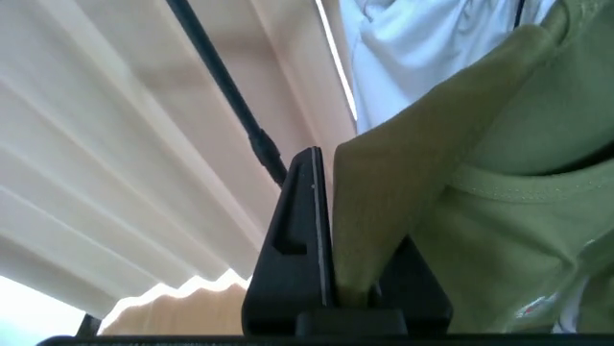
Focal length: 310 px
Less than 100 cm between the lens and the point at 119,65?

Yes.

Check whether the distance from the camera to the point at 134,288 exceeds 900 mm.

Yes.

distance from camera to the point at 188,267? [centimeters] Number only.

128.8

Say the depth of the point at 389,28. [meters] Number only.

0.390

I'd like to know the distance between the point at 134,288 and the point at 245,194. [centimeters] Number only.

86.4

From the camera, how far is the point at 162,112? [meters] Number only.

0.760

